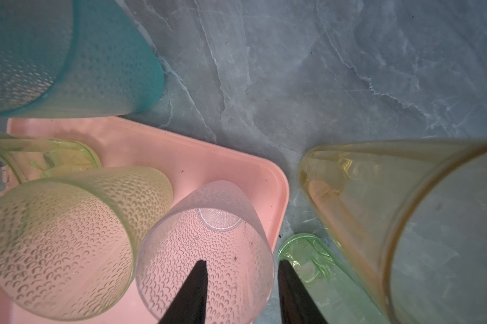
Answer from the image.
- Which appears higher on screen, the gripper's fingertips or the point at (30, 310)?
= the gripper's fingertips
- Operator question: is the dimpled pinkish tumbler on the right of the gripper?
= nope
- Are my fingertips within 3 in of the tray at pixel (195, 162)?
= nope
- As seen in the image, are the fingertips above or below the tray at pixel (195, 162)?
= below
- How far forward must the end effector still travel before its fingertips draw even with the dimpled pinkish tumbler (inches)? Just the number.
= 3.2
